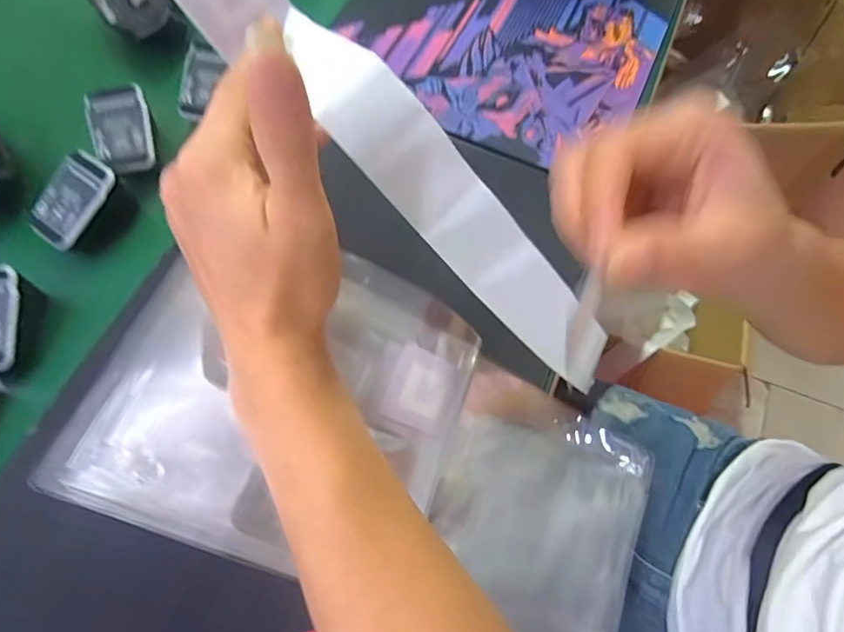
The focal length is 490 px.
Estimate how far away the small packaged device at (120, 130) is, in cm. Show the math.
Endpoints: (111, 88), (132, 176)
Actual span ≈ 7.2 cm
Apparent span = √((132 − 111)² + (176 − 88)²) = 90 px
Depth = focal length × actual span / apparent span = 490 × 7.2 / 90 = 39.2 cm
